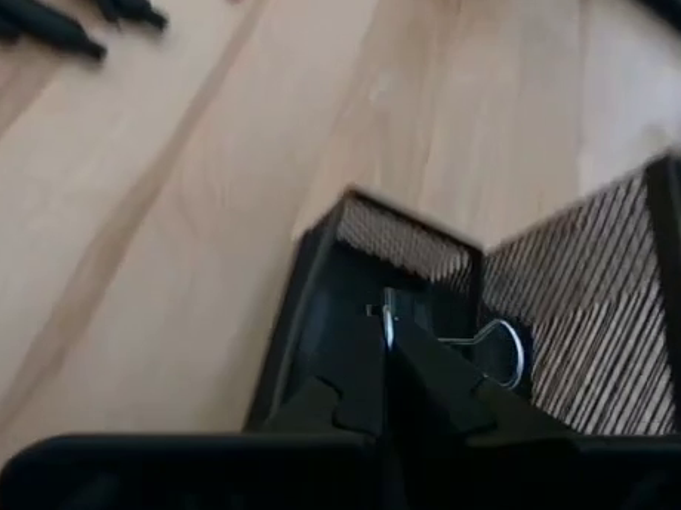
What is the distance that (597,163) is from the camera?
28.4cm

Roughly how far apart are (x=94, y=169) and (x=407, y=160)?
12.8cm

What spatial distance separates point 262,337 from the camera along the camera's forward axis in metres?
0.157

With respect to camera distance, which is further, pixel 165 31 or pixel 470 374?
pixel 165 31

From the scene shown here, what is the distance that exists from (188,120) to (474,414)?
15.0cm

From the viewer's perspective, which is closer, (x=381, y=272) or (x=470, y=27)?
(x=381, y=272)

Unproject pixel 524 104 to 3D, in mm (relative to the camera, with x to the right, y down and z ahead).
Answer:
(105, -86, 273)

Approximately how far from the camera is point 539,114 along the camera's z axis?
10.86 inches

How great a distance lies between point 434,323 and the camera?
0.602 ft

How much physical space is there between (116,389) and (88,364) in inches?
0.41

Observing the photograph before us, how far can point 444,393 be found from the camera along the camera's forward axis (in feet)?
0.222

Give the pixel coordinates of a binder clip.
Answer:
(487,348)

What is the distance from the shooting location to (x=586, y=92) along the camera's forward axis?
0.309m

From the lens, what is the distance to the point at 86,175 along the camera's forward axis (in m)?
0.150

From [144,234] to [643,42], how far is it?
1.335 ft

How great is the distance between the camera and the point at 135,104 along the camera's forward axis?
0.547ft

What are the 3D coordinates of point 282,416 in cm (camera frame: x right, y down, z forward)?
(-0.8, 2.1, 6.3)

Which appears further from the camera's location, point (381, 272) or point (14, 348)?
point (381, 272)
